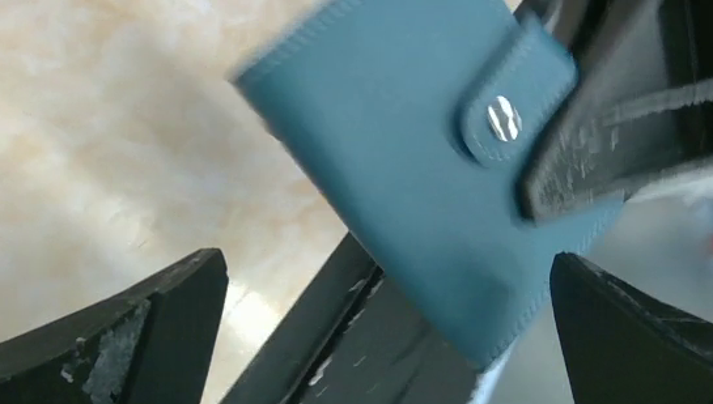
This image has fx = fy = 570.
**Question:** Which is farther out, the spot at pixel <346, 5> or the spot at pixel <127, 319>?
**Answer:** The spot at pixel <346, 5>

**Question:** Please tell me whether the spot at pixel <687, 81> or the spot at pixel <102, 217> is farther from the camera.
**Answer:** The spot at pixel <102, 217>

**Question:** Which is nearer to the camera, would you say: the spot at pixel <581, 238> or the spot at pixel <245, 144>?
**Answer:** The spot at pixel <581, 238>

